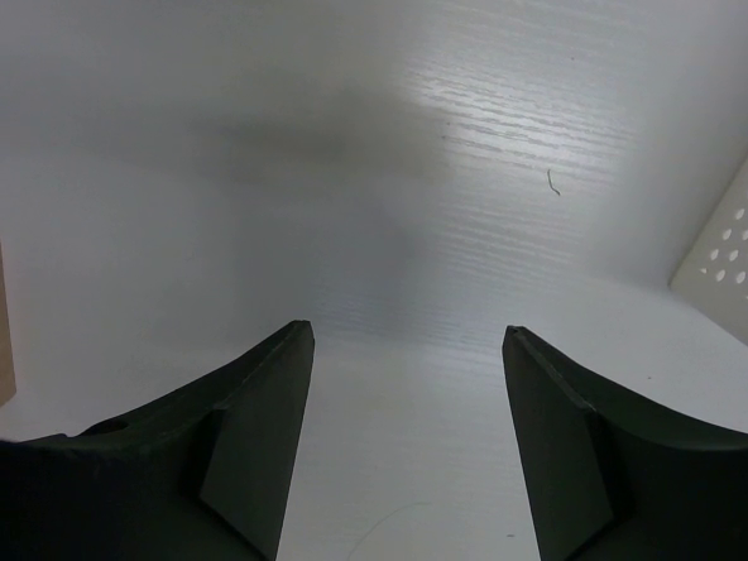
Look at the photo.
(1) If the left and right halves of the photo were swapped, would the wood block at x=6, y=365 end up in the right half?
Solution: Yes
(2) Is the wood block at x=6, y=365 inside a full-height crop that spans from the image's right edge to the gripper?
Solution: No
